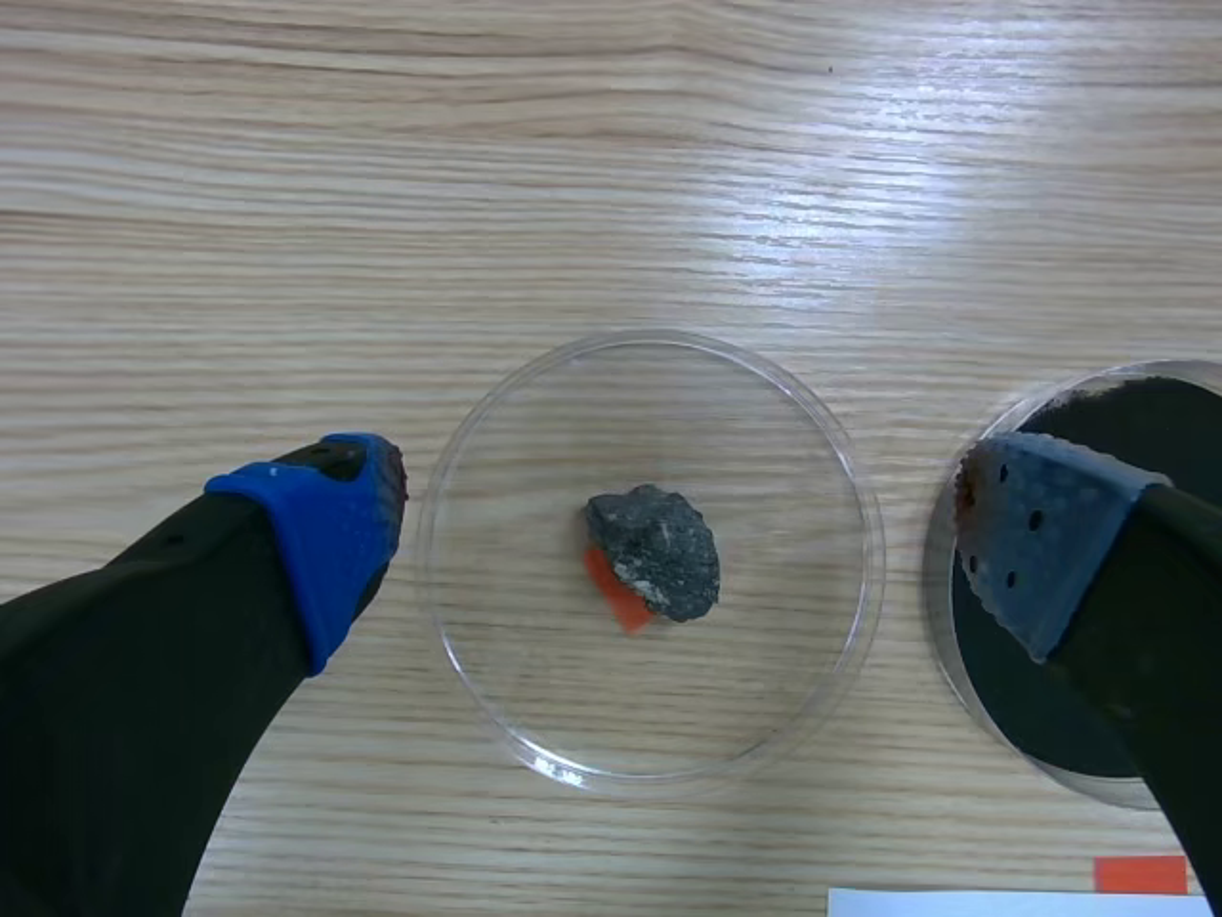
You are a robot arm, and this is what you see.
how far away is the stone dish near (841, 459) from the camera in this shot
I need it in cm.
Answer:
15.5 cm from the camera.
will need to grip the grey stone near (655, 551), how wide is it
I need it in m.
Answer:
I'd estimate 0.020 m.
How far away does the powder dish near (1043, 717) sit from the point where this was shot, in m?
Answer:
0.154 m from the camera.
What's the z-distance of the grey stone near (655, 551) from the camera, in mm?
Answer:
Its depth is about 142 mm.
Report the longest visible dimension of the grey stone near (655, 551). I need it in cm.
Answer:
3.0 cm or so.
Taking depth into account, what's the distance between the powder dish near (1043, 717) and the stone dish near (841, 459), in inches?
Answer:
About 2.7 in apart.
